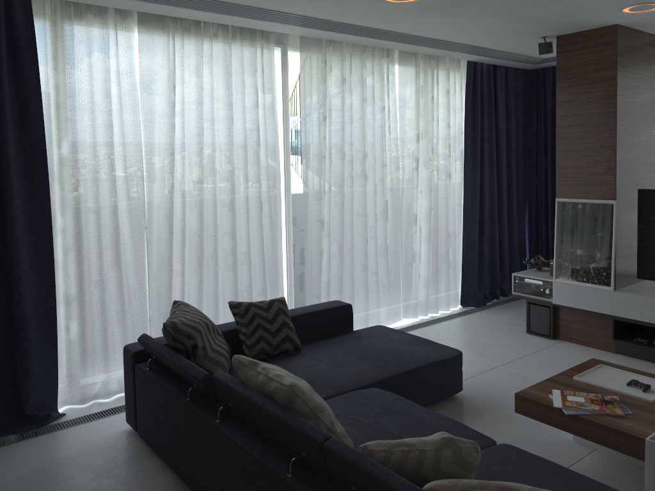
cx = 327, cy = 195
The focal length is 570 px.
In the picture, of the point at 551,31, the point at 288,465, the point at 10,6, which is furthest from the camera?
the point at 551,31

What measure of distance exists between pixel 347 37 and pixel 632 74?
2279mm

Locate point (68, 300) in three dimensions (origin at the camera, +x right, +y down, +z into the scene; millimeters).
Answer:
(-1658, 672, 3612)

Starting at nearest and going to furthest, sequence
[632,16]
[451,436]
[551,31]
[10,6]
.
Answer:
[451,436], [10,6], [632,16], [551,31]

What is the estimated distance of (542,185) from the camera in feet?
21.0

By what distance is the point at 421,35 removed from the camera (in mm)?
4558

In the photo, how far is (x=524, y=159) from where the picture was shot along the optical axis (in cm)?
653

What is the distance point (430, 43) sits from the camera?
4857mm

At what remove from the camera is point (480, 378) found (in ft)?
13.1

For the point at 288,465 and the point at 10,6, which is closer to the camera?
the point at 288,465

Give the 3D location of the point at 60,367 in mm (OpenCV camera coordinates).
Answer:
(-1696, 1098, 3587)

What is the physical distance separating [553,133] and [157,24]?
4423 millimetres

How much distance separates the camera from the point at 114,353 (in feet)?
12.4

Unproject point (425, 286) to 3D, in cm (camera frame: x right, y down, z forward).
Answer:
(96, 89, 554)

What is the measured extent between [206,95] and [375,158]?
5.43 ft

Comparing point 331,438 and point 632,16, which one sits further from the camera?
point 632,16

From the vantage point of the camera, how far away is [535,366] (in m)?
4.19

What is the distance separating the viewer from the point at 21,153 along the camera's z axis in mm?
3348

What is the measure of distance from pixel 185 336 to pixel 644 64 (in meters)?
4.12

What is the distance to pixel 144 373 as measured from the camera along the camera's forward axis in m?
3.05

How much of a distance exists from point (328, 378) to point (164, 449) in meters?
0.93

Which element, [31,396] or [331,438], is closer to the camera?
[331,438]

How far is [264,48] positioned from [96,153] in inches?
60.2
